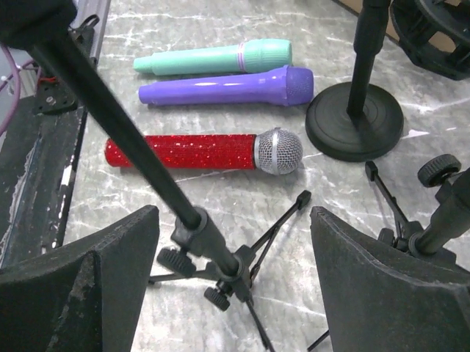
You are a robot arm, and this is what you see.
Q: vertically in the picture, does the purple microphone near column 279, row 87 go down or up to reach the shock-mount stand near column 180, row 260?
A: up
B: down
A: B: down
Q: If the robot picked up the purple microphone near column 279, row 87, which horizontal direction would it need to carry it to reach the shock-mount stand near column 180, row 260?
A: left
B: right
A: A: left
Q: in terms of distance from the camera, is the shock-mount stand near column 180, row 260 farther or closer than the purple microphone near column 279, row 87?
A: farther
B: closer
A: B: closer
